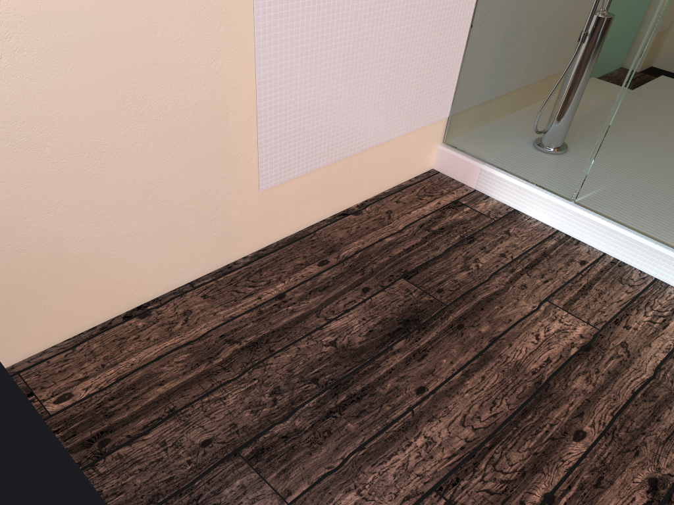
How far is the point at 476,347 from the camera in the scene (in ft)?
6.21

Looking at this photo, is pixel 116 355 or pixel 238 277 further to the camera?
pixel 238 277

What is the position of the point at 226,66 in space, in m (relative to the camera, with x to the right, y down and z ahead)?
(-0.31, -0.59, 1.64)

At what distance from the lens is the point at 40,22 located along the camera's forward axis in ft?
4.10

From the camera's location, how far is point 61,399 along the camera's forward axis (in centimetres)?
164

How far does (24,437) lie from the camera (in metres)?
0.63

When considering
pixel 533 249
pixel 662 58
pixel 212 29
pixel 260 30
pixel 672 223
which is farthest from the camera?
pixel 533 249

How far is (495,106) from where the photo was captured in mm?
2420

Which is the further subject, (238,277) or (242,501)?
(238,277)

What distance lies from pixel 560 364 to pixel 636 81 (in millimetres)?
1002

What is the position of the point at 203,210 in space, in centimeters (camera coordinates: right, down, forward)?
(-43, -21, 189)

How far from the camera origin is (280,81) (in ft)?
5.93

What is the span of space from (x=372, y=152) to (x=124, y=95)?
1.12 meters

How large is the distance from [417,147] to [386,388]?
4.12 ft

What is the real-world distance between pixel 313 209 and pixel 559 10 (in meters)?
1.14

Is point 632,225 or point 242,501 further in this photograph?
point 632,225

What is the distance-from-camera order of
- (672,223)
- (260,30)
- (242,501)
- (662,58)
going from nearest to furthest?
1. (242,501)
2. (260,30)
3. (662,58)
4. (672,223)

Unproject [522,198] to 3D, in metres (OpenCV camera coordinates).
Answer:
(0.80, -0.33, 2.50)

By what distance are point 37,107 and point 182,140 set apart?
0.41m

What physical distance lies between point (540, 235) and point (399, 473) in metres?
1.30

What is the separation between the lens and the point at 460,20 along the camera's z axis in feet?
7.48

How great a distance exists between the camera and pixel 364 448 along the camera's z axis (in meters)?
1.59

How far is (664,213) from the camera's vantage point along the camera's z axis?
2118 millimetres
